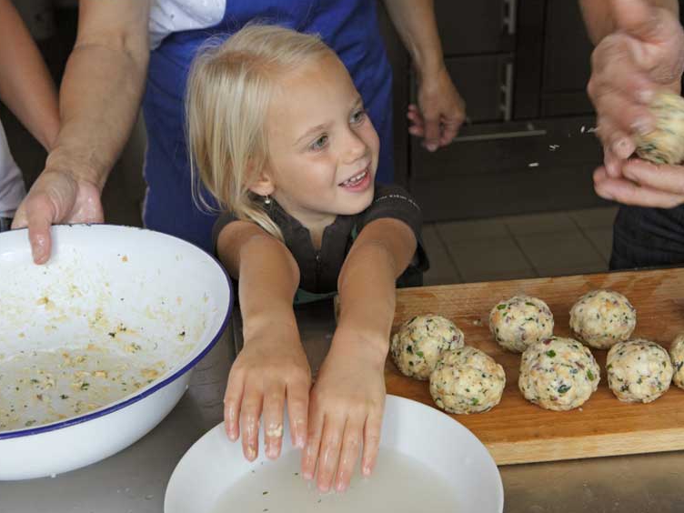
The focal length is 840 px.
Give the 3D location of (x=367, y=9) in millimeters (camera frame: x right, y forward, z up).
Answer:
(50, 1611, 474)

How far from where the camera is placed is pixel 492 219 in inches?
138

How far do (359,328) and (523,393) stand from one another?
0.22 meters

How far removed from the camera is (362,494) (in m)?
0.90

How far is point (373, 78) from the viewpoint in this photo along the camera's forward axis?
1634mm

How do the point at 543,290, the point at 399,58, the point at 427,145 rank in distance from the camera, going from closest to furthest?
the point at 543,290 < the point at 427,145 < the point at 399,58

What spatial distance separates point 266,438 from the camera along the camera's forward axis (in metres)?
0.87

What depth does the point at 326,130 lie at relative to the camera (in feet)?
4.30

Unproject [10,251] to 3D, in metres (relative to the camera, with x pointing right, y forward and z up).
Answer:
(-0.47, 1.20, 0.01)

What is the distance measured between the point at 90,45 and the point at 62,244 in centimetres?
39

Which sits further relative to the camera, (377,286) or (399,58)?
(399,58)

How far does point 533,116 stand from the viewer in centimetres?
325

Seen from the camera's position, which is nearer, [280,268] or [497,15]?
[280,268]

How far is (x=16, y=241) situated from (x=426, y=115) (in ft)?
2.88

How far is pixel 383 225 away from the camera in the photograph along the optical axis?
134cm

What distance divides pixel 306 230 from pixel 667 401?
25.5 inches

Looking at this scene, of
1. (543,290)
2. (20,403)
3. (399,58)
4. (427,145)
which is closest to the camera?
(20,403)

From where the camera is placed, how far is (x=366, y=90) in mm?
1628

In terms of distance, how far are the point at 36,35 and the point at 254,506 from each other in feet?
10.3

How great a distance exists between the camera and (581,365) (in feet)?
3.31

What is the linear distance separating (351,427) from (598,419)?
31cm

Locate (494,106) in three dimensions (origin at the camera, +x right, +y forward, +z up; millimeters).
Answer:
(587, 3242, 577)

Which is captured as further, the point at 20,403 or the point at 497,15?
the point at 497,15
